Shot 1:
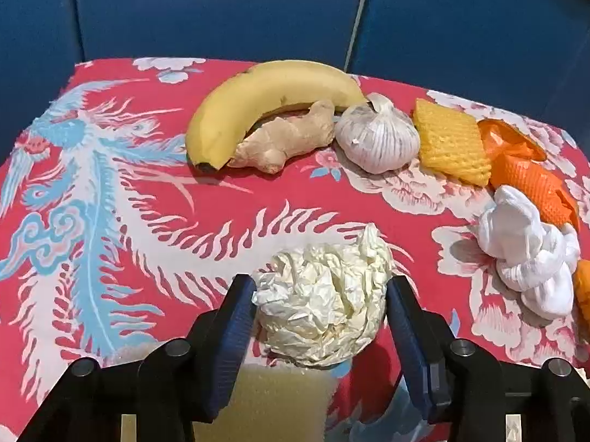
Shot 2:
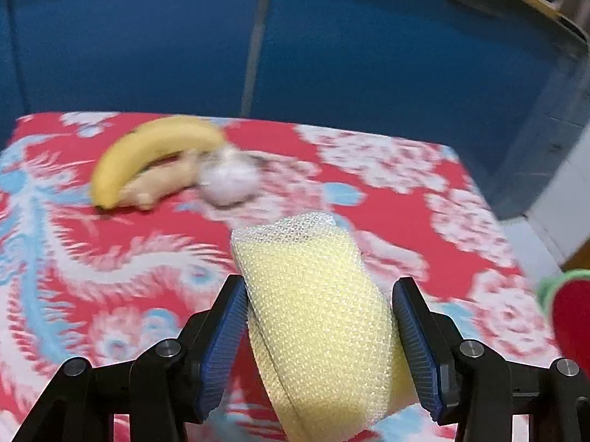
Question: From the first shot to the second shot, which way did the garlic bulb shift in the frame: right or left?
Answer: left

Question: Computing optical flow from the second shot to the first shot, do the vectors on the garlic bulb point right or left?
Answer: right

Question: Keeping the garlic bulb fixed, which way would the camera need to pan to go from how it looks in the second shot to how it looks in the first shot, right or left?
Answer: left

